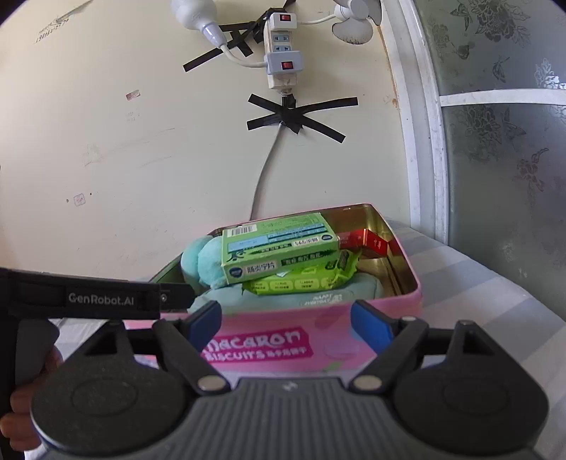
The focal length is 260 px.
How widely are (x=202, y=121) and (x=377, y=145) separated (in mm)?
359

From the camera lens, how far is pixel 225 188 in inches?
19.48

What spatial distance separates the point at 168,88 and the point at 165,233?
0.968 ft

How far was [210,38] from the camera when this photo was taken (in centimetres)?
33.7

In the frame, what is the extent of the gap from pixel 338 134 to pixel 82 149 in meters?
0.543

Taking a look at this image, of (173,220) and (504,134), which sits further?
(173,220)

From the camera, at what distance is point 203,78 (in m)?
0.413

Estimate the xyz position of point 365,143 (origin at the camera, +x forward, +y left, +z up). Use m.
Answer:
(0.508, -0.158, 0.213)

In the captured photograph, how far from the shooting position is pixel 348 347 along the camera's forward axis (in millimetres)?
185

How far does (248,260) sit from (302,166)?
313 millimetres

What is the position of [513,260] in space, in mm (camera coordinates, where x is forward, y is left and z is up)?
(343, -396, -28)

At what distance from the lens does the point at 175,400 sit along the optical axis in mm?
48

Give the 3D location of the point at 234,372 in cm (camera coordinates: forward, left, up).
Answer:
(21.4, 5.0, -11.4)

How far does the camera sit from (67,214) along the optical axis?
0.441 meters

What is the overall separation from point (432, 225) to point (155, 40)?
2.404ft

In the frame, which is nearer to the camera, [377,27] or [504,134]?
[504,134]

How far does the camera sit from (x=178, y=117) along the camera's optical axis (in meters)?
0.431

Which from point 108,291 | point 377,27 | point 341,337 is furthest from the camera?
point 377,27

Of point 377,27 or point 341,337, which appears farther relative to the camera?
point 377,27

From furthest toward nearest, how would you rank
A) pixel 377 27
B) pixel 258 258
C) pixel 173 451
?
1. pixel 377 27
2. pixel 258 258
3. pixel 173 451

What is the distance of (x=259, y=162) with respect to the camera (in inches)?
19.26

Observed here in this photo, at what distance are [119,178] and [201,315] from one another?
0.489 metres

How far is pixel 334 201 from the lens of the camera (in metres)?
0.540
